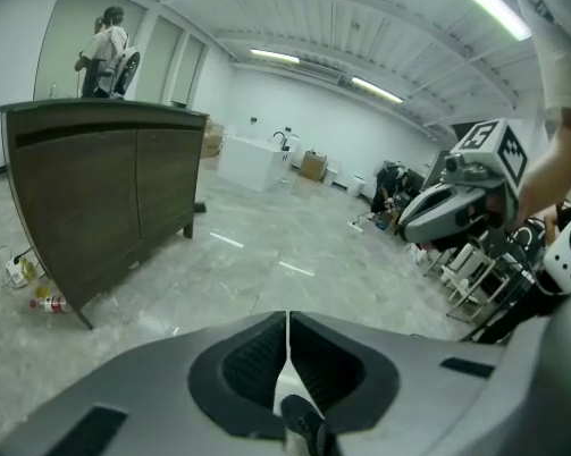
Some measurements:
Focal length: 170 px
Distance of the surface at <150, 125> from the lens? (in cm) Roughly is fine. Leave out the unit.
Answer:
45
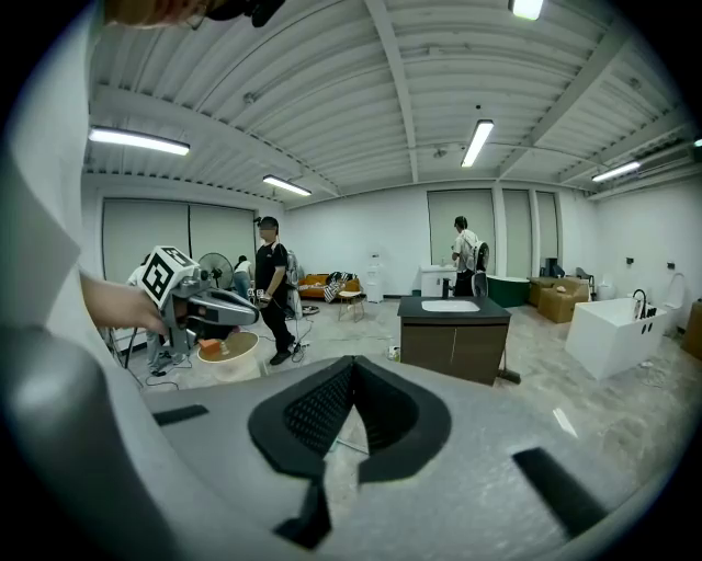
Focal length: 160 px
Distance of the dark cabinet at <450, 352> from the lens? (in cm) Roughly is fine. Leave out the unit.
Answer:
106
